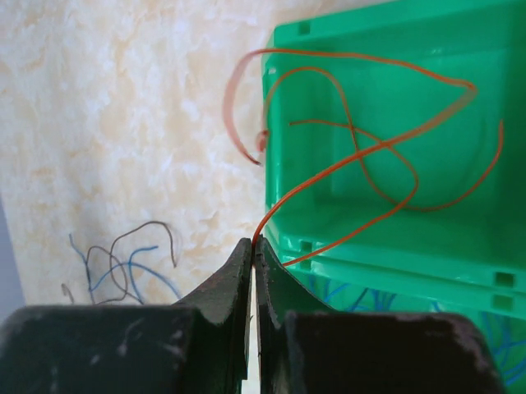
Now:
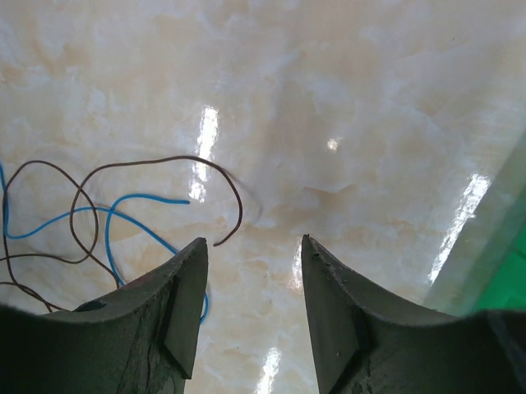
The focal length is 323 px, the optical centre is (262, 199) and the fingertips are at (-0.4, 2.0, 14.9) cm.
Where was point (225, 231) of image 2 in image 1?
[176, 257]
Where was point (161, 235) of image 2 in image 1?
[153, 270]
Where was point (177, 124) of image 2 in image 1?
[140, 207]
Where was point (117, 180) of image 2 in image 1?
[127, 245]
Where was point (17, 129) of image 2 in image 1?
[85, 234]
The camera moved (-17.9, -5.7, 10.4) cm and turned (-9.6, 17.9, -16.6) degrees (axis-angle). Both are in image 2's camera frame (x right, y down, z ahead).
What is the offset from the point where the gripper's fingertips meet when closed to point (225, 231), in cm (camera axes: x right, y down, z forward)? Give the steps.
Same point in image 1: (176, 257)
Lens distortion: small
Corrected for the turn = (176, 257) rotated by (9.6, -17.9, 16.6) degrees = (49, 160)
Disparity in x = 49 - 225 = -176 px
Pixels from centre = 49 - 262 = -213 px
Depth = (focal length * move right - pixels from centre * move ahead) / disparity = (323 * (-17.9) - (-213) * 10.4) / (-176) = (-5781.7 - (-2215.2)) / (-176) = -3566.5 / (-176) = 20.3 cm
Right of the camera = (x - centre x) * depth / focal length = (225 - 262) * 20.3 / 323 = -2.3 cm
Down from the camera = (y - centre y) * depth / focal length = (231 - 199) * 20.3 / 323 = 2.0 cm
From the fingertips = (right, down, depth) - fingertips = (-2.3, 2.0, 20.3) - (-0.4, 2.0, 14.9) = (-1.9, 0.0, 5.4) cm
Is that point where the fingertips would close? no
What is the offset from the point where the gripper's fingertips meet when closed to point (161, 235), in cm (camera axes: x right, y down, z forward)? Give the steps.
Same point in image 1: (153, 270)
Lens distortion: small
Corrected for the turn = (153, 270) rotated by (9.6, -17.9, 16.6) degrees = (15, 167)
Disparity in x = 15 - 161 = -146 px
Pixels from centre = 15 - 262 = -247 px
Depth = (focal length * move right - pixels from centre * move ahead) / disparity = (323 * (-17.9) - (-247) * 10.4) / (-146) = (-5781.7 - (-2568.8)) / (-146) = -3212.9 / (-146) = 22.0 cm
Right of the camera = (x - centre x) * depth / focal length = (161 - 262) * 22.0 / 323 = -6.9 cm
Down from the camera = (y - centre y) * depth / focal length = (235 - 199) * 22.0 / 323 = 2.5 cm
From the fingertips = (right, down, depth) - fingertips = (-6.9, 2.5, 22.0) - (-0.4, 2.0, 14.9) = (-6.5, 0.5, 7.1) cm
Is that point where the fingertips would close? no
